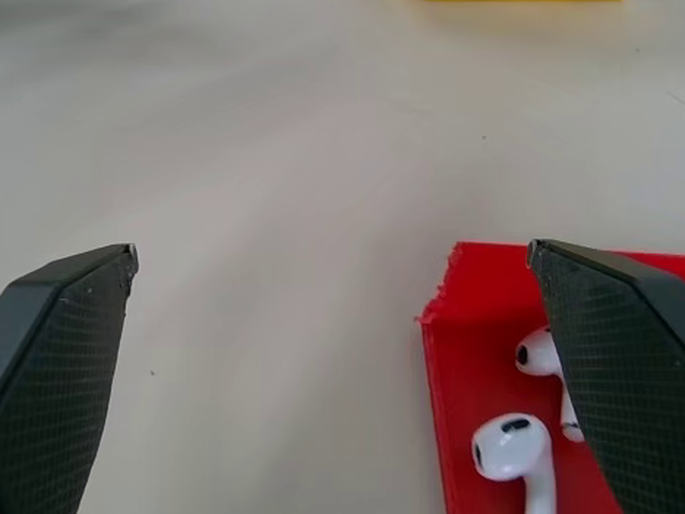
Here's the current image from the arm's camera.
<question>How far away does the spot at (88, 35) sit from the point where this was shot? Answer in cm. A rough figure will do. Tell me briefly.</question>
<answer>It's roughly 29 cm from the lens.</answer>
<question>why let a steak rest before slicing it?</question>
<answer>Resting helps the meat hold onto its juices when it's cut.</answer>
<question>10 cm — is the spot at (18, 435) closer than that to the camera? Reply YES or NO.</question>
<answer>YES</answer>
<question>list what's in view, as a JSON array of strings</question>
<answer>["red box", "white earbuds", "gripper fingers", "whitish table surface", "yellow object at top edge"]</answer>
<question>Distance of the spot at (510, 442) from the lens? Answer in cm. A rough figure will do. Tell me briefly.</question>
<answer>Somewhere near 14 cm.</answer>
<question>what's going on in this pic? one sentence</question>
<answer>Two dark gripper fingers are over a whitish surface, with a red box holding white earbuds at the lower right and a bit of something yellow at the top edge.</answer>
<question>depth of the earbuds at (517, 451)
Answer in cm. A rough figure will do. Tell me briefly.</question>
<answer>Roughly 14 cm from the viewpoint.</answer>
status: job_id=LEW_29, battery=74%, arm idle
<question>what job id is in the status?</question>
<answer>The job id is LEW_29.</answer>
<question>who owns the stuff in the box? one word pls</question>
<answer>Unknown</answer>
